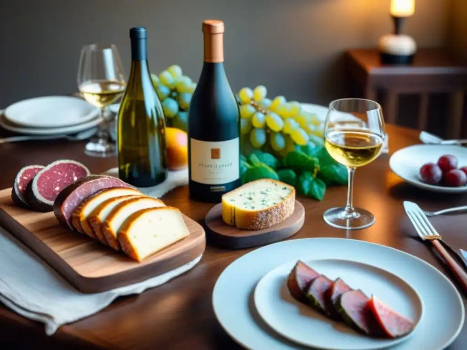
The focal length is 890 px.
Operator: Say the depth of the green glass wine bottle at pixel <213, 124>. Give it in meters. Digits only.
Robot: 1.445
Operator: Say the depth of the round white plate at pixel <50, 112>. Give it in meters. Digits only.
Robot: 1.904
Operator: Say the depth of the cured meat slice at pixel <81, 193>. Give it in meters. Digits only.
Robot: 1.337
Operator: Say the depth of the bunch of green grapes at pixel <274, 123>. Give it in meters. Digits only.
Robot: 1.627
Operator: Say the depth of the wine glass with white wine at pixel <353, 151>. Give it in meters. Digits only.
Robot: 1.383
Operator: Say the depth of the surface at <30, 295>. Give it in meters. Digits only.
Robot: 1.207
